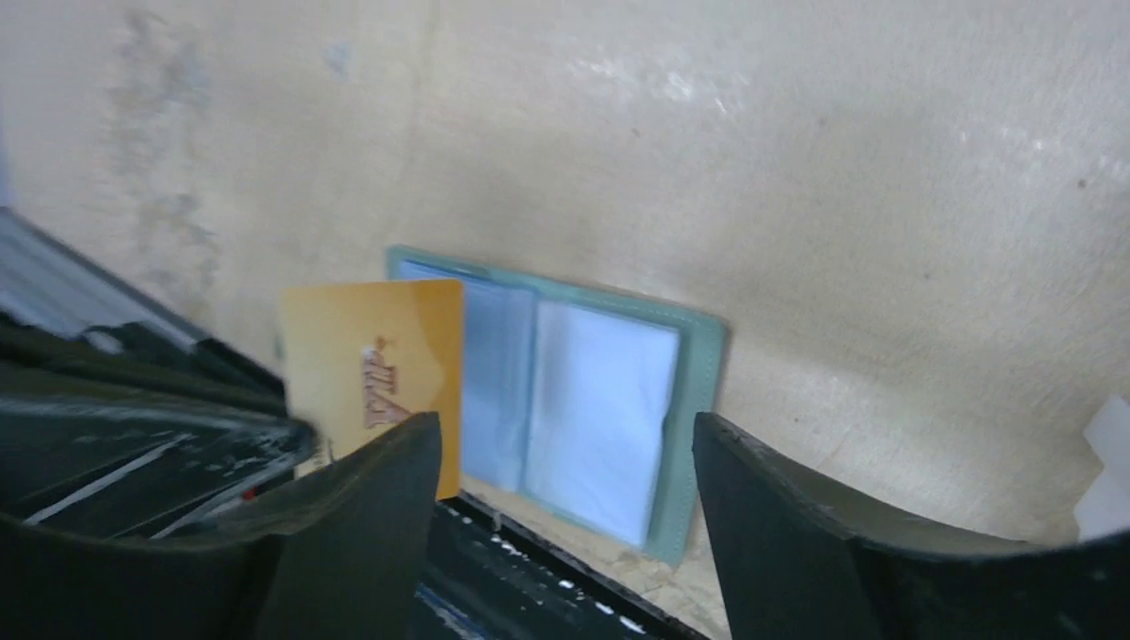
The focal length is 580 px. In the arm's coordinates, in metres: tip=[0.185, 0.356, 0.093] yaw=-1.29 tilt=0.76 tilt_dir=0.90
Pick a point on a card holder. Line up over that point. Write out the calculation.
Card holder: at (590, 360)
Going straight down, the gripper lands at: (668, 360)
Gap right in the image ≈ -0.030 m
Gap up in the image ≈ -0.003 m
Image right, in the arm's axes = (cos(yaw), sin(yaw)) = (cos(-1.29), sin(-1.29)) = (0.277, -0.961)
Image up, in the arm's axes = (-sin(yaw), cos(yaw)) = (0.961, 0.277)
Move = gap right × image right + gap up × image up = -0.030 × (0.277, -0.961) + (-0.003) × (0.961, 0.277) = (-0.011, 0.028) m
Goal = tip + move = (0.185, 0.356) + (-0.011, 0.028) = (0.174, 0.384) m
Distance to move = √((-0.011)² + 0.028²) = 0.030 m
Lined up before moving (within 0.02 m)? 0.030 ≥ 0.02, so no
